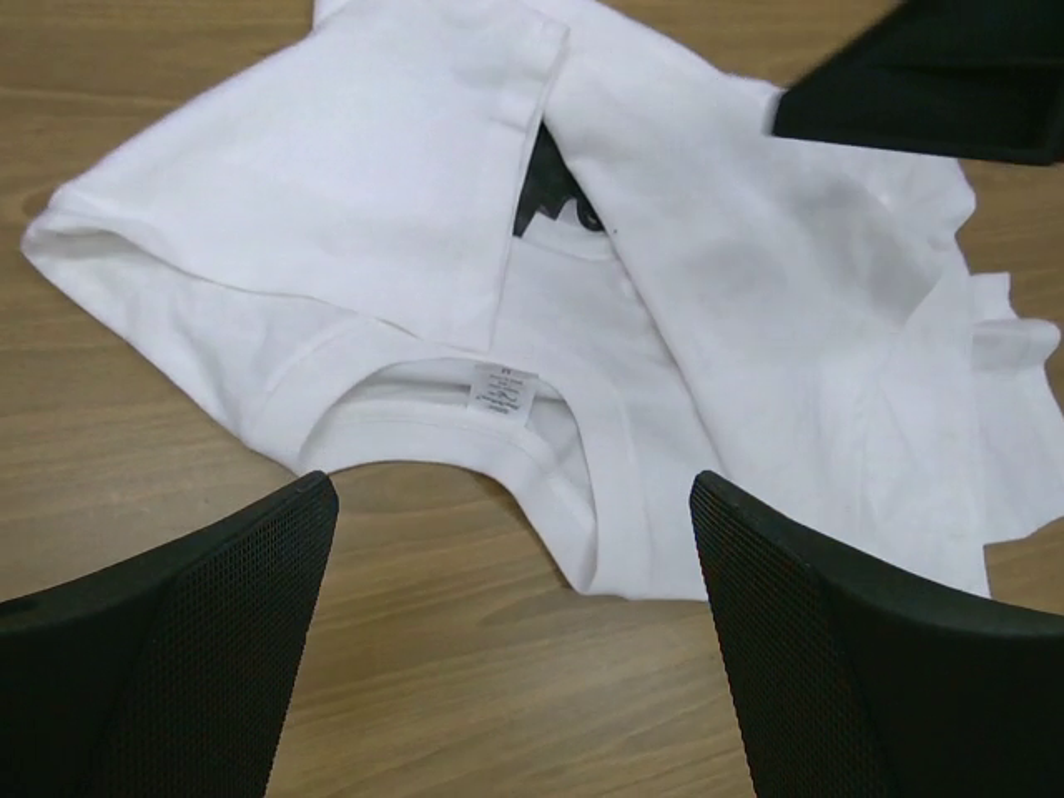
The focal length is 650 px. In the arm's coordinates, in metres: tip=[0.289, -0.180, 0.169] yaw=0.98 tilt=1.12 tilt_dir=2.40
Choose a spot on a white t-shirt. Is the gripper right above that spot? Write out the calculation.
White t-shirt: at (416, 183)
Spot straight below the gripper: (426, 522)
Offset right in the image ≈ -0.011 m
Offset up in the image ≈ 0.166 m
Image right, in the arm's axes = (cos(yaw), sin(yaw)) = (cos(0.98), sin(0.98)) = (0.557, 0.830)
Image up, in the arm's axes = (-sin(yaw), cos(yaw)) = (-0.830, 0.557)
Move = offset right · image right + offset up · image up = -0.011 · (0.557, 0.830) + 0.166 · (-0.830, 0.557) = (-0.144, 0.083) m
Target = tip + move = (0.289, -0.180) + (-0.144, 0.083) = (0.145, -0.097) m
Length of the move = √((-0.144)² + 0.083²) = 0.166 m
Lined up (within 0.02 m)? 0.166 ≥ 0.02, so no
